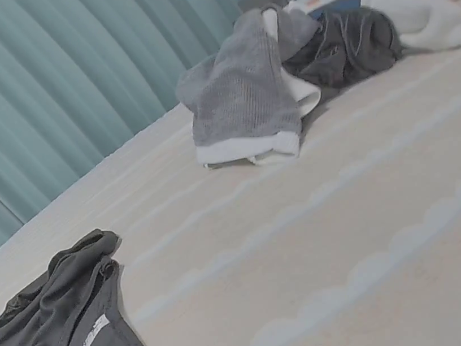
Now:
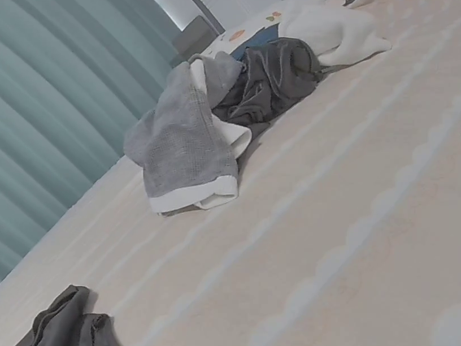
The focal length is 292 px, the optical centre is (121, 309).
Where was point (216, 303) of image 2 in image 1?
[262, 264]
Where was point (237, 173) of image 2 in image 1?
[300, 132]
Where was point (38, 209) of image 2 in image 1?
[75, 155]
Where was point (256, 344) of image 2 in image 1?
[306, 317]
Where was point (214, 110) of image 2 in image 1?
[283, 64]
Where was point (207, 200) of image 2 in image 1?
[263, 155]
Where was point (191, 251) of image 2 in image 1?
[237, 206]
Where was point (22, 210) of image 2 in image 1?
[58, 153]
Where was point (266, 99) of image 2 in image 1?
[340, 65]
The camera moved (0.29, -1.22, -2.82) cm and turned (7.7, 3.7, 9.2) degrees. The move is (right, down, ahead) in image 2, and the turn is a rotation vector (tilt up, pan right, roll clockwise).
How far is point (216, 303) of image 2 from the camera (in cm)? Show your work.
In image 1: (262, 264)
Lens distortion: too large to triangulate
Depth ≈ 19.5 cm
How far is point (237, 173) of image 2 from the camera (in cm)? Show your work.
In image 1: (300, 132)
Lens distortion: too large to triangulate
Depth ≈ 28.0 cm
